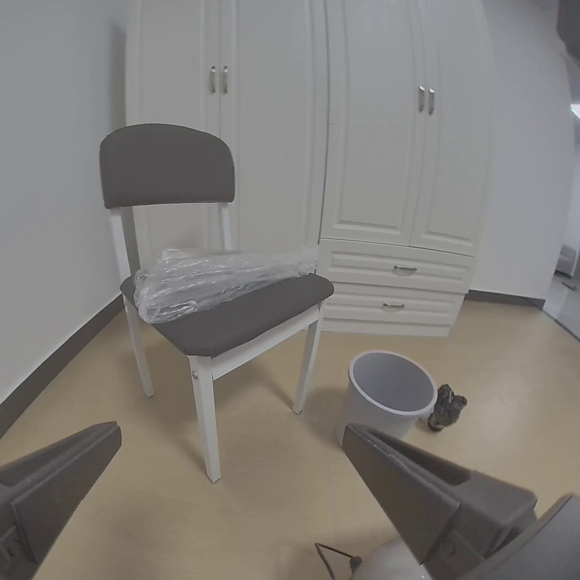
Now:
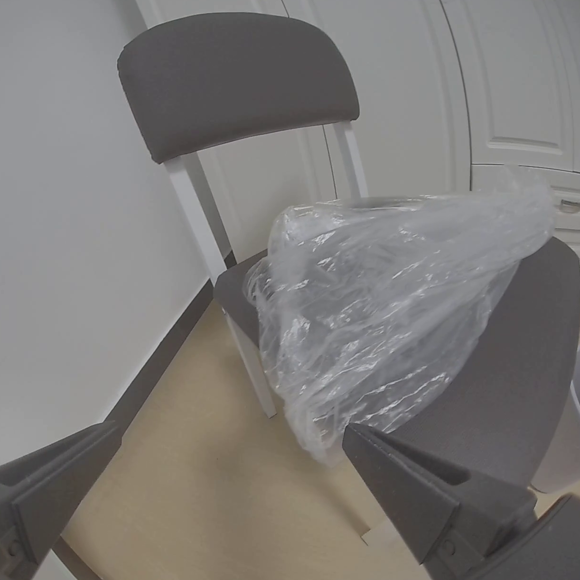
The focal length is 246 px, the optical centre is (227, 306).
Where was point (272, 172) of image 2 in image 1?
[181, 222]
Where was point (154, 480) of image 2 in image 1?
[51, 438]
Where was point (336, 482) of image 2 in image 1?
[192, 439]
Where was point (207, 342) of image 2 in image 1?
[108, 344]
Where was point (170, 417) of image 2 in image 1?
[70, 394]
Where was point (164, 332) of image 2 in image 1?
[75, 329]
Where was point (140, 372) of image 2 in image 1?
[50, 356]
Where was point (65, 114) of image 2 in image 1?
[45, 137]
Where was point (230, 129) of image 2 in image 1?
[150, 199]
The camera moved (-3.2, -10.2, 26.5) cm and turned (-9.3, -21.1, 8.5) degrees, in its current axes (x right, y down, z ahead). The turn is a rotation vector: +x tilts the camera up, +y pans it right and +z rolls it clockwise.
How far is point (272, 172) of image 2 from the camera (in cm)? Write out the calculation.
In image 1: (181, 222)
Lens distortion: too large to triangulate
Depth ≈ 67.1 cm
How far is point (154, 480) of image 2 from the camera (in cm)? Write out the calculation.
In image 1: (51, 438)
Lens distortion: too large to triangulate
Depth ≈ 54.7 cm
